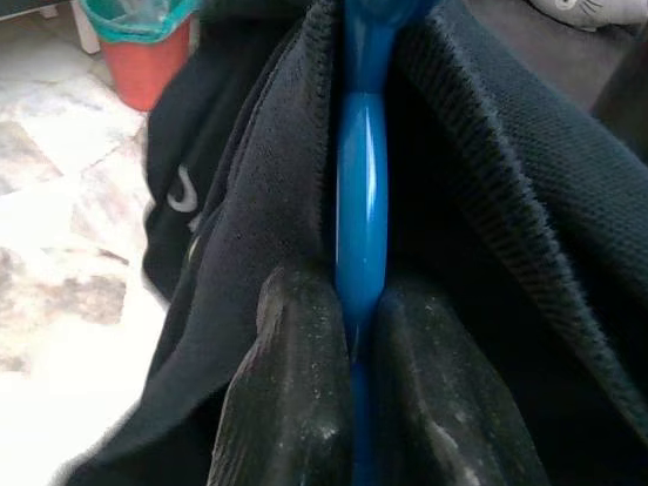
Please tell me the depth of the surface at x=341, y=437 as seen from the camera. 0.056 m
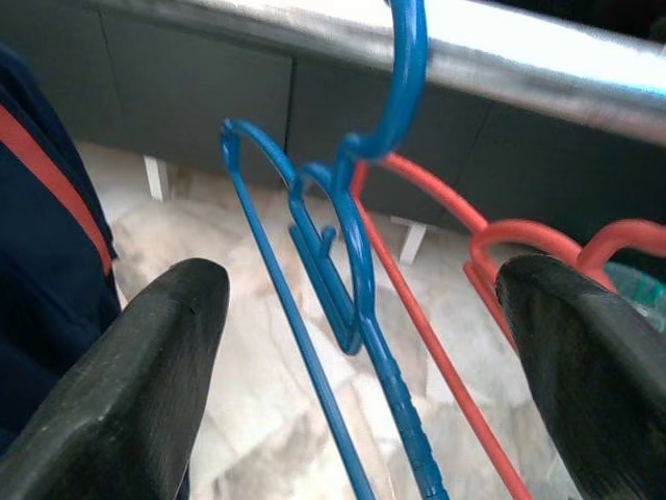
Please tell me the depth of the surface at x=357, y=36 as seen from the camera. 0.117 m
